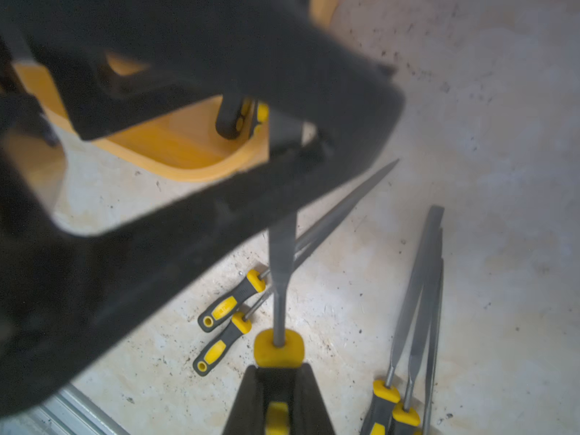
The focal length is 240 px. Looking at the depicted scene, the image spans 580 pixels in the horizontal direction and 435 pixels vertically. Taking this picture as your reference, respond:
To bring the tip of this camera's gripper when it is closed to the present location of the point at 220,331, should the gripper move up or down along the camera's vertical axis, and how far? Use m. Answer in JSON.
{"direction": "down", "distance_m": 0.033}

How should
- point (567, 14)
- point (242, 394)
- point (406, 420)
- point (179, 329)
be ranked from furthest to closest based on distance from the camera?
point (179, 329), point (406, 420), point (567, 14), point (242, 394)

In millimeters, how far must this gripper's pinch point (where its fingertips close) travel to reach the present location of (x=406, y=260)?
107

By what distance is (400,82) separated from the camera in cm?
15.1

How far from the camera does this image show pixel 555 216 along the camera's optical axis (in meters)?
0.143

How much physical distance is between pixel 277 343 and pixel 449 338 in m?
0.137

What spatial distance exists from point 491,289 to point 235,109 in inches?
7.42

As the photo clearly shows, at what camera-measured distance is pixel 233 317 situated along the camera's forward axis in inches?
7.02

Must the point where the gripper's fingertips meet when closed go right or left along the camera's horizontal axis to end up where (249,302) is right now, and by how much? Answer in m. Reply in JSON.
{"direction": "left", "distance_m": 0.027}

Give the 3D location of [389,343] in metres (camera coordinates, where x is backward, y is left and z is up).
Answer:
(-0.168, -0.068, -0.081)

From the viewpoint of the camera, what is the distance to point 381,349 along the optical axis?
0.557ft

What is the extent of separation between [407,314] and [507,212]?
0.263 ft

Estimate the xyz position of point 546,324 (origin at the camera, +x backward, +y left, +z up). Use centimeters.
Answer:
(-14.9, -15.0, -5.9)

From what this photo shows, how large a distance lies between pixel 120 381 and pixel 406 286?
0.272 m

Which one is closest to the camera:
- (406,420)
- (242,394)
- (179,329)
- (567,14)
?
(242,394)

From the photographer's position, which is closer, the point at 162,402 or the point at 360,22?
the point at 360,22

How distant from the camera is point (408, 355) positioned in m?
0.166

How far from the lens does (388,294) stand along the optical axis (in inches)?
6.50

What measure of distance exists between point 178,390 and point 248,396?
0.645 feet

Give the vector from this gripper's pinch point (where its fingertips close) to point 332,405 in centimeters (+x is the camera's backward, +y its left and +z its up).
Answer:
(-8.8, -3.6, -7.9)

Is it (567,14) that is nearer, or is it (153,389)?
(567,14)

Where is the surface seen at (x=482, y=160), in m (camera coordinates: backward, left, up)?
(-0.147, -0.110, 0.030)

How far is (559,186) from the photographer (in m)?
0.141

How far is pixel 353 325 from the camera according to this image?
0.563 ft

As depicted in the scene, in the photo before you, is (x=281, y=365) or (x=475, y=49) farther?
(x=475, y=49)

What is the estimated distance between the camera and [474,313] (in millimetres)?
156

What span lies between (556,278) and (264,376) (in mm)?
175
